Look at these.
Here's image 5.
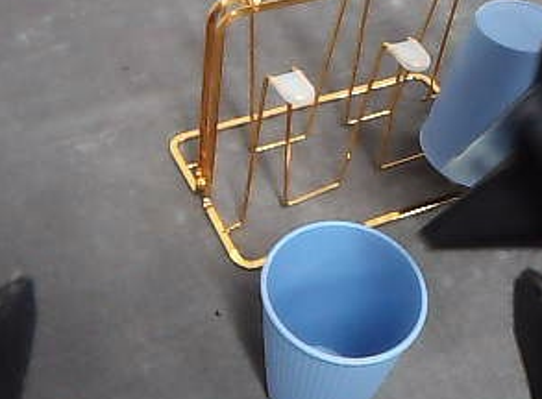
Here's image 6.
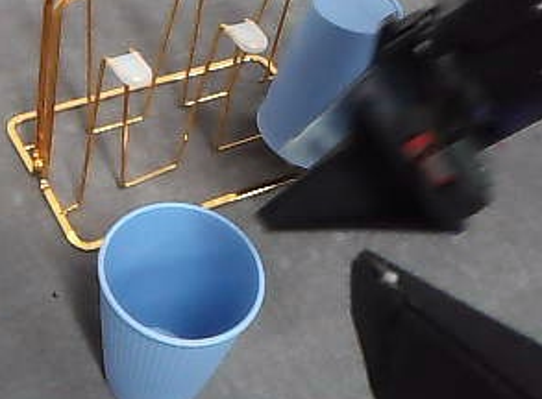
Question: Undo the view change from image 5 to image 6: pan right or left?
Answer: Left.

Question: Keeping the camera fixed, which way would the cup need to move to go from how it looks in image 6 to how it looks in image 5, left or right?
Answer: Right.

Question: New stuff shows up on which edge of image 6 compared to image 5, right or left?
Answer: Right.

